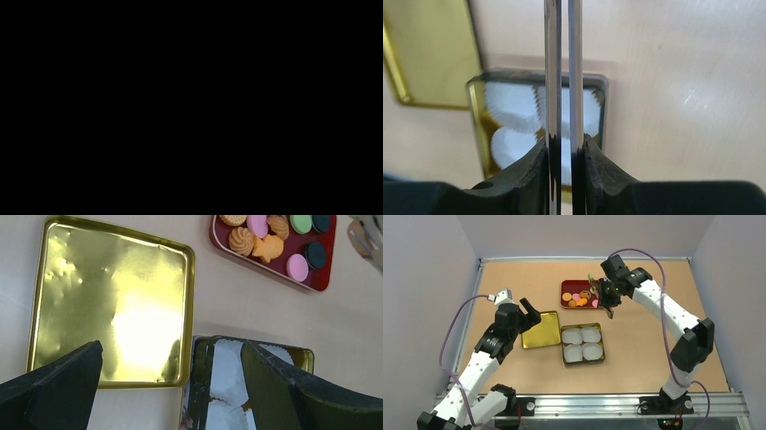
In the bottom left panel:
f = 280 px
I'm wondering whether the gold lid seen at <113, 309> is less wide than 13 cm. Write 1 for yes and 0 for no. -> 0
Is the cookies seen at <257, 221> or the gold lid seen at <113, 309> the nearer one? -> gold lid
